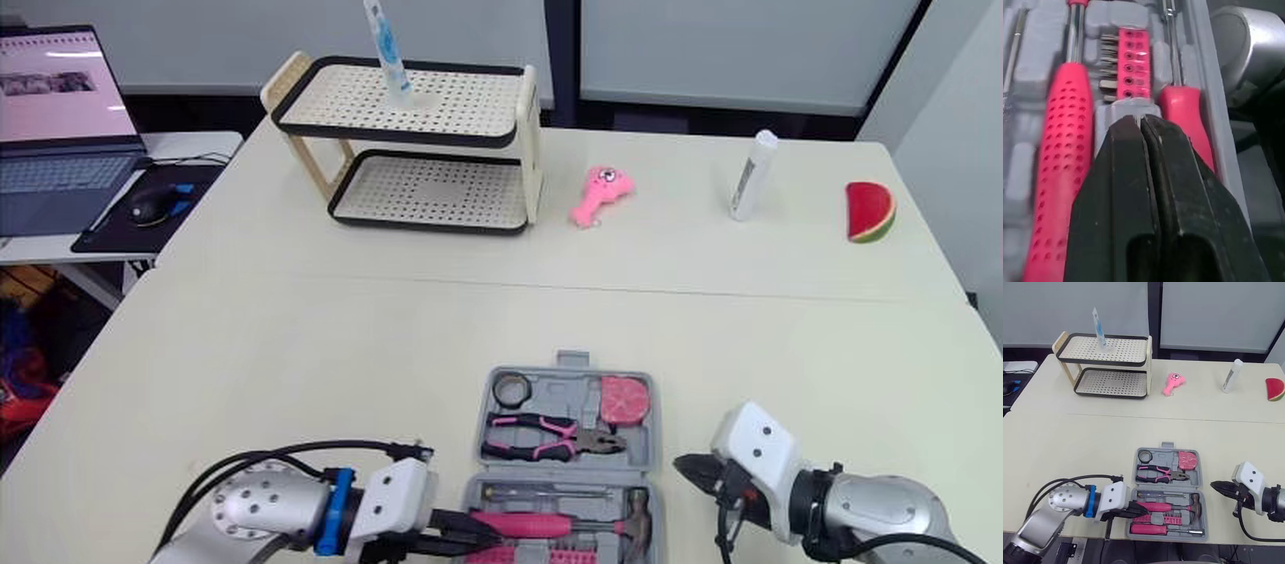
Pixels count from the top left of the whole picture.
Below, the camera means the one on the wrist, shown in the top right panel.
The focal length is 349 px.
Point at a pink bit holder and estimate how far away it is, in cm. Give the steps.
Pixel: (1132, 59)
Edges: (1118, 63), (1149, 63)
Size in pixels = 1149 - 1118 = 31 px
Real size ≈ 1.6 cm
Distance = focal length × real size / size in pixels = 349 × 1.6 / 31 = 18.0 cm
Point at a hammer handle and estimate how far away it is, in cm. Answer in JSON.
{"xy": [1057, 144], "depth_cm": 14.2}
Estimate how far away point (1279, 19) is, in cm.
31.0
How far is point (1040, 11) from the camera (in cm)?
18.3
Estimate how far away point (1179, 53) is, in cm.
18.8
